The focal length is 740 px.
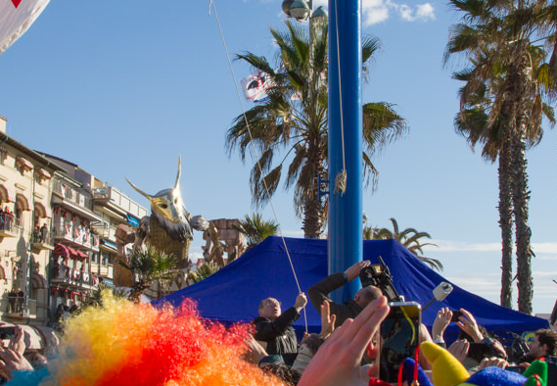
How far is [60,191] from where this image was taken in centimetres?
5054

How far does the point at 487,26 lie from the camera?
17770 mm

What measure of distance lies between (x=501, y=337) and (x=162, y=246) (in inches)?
906

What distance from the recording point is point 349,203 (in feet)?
22.6

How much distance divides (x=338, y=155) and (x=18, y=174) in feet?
132

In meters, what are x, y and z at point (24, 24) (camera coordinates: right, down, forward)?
(-1.91, -1.27, 5.37)

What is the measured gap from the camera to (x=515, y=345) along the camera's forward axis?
630 centimetres

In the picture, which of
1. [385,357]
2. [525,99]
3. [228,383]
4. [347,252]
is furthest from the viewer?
[525,99]

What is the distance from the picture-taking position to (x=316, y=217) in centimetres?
1599

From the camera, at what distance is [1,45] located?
211 inches

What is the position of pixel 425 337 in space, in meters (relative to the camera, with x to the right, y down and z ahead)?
(0.46, 0.45, 2.38)

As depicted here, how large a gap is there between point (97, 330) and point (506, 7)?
15.2 meters

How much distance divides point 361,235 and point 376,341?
16.3 feet

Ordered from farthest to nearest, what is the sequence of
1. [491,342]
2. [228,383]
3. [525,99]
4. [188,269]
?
[188,269]
[525,99]
[491,342]
[228,383]

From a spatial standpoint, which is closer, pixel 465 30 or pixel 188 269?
pixel 465 30

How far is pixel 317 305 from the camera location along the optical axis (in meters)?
5.09

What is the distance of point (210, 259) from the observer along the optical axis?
2824 cm

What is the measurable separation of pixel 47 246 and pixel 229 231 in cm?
1987

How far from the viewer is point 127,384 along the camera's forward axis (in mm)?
1598

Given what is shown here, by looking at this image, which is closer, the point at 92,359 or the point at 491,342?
the point at 92,359

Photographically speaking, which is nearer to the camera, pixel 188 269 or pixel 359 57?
pixel 359 57

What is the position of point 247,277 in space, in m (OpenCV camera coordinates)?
(-0.46, 1.21, 10.63)

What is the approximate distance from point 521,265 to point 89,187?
48208 millimetres
